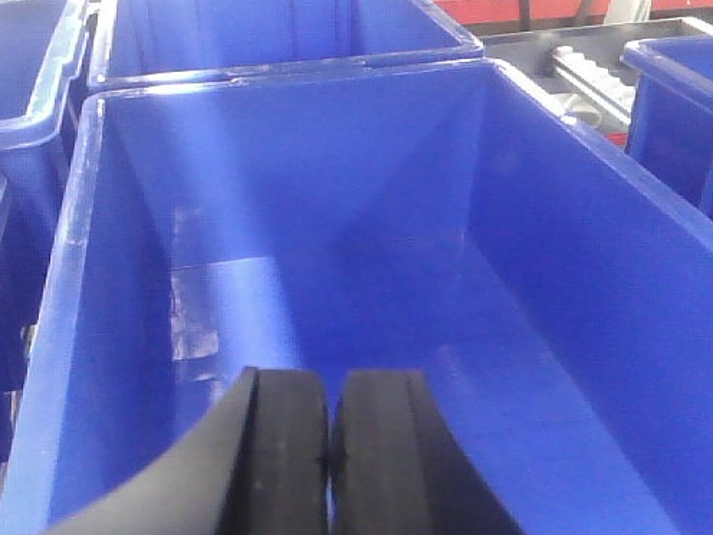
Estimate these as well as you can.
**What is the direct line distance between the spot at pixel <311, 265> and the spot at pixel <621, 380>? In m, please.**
0.287 meters

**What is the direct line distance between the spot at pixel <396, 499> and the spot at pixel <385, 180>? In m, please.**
0.569 meters

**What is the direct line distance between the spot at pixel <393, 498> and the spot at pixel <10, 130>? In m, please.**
0.440 meters

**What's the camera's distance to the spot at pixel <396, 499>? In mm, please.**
85 millimeters

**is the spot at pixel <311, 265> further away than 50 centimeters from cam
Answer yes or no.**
yes

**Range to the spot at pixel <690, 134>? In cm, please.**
58.2 centimeters

